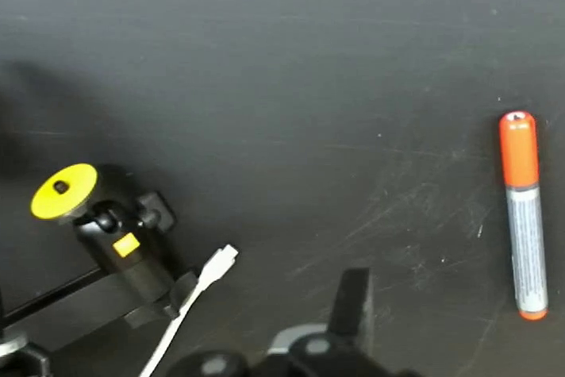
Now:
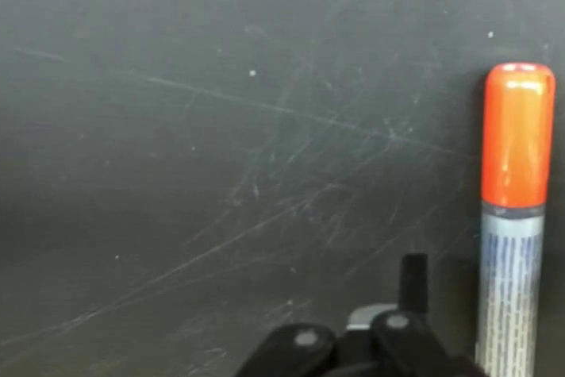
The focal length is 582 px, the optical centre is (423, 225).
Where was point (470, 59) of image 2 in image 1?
[490, 111]
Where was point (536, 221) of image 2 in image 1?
[534, 190]
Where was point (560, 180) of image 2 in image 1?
[547, 164]
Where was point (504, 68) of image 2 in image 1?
[508, 118]
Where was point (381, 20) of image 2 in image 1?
[441, 100]
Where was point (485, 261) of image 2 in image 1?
[510, 212]
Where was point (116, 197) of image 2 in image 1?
[315, 204]
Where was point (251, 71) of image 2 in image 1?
[379, 134]
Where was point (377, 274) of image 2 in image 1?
[454, 225]
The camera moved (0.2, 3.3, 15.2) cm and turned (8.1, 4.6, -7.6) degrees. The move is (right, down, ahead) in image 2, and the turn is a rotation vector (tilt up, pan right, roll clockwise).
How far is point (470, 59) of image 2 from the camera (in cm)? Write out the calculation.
Match in image 1: (490, 111)
Lens distortion: small
Without the rotation = (490, 111) rotated by (-8.1, -4.6, 7.6) degrees = (451, 201)
Parallax in y = 201 - 59 = 142 px
Pixels from centre = 201 - 225 = -24 px
Depth = (focal length × move down - pixels from centre × move ahead) / parallax = (582 × 3.3 - (-24) × 15.2) / 142 = (1920.6 - (-364.8)) / 142 = 2285.4 / 142 = 16.1 cm
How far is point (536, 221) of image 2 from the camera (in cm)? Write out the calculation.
Match in image 1: (534, 190)
Lens distortion: small
Without the rotation = (534, 190) rotated by (-8.1, -4.6, 7.6) degrees = (485, 284)
Parallax in y = 284 - 221 = 63 px
Pixels from centre = 284 - 225 = 59 px
Depth = (focal length × move down - pixels from centre × move ahead) / parallax = (582 × 3.3 - 59 × 15.2) / 63 = (1920.6 - 896.8) / 63 = 1023.8 / 63 = 16.3 cm
